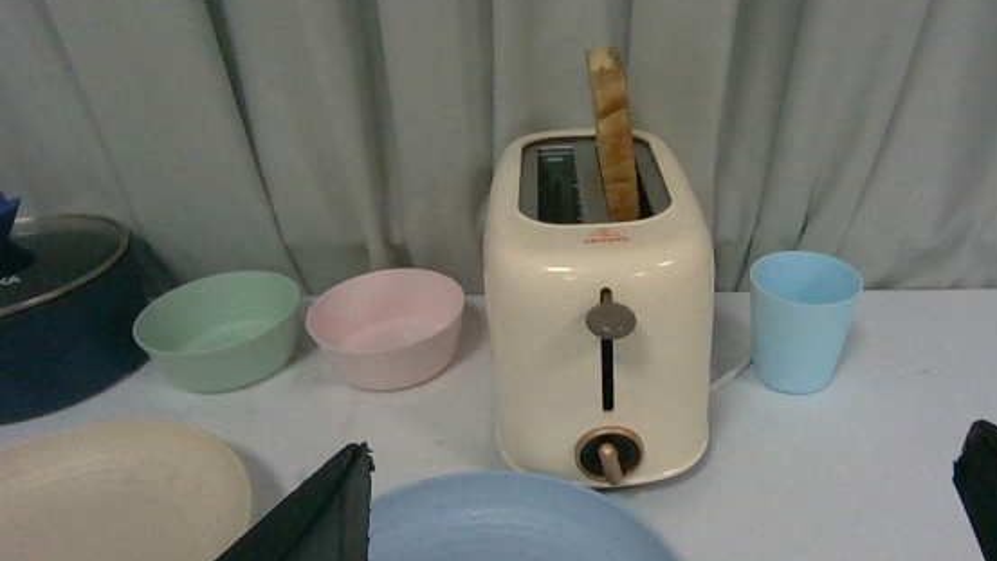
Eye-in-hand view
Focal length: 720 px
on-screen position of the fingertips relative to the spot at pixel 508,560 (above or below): Above
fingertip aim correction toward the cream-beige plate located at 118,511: Left by 28 centimeters, down by 26 centimeters
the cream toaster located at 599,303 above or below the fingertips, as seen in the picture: Above
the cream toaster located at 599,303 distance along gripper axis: 23 centimeters
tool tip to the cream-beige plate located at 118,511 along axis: 22 centimeters
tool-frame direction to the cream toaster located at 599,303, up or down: Down
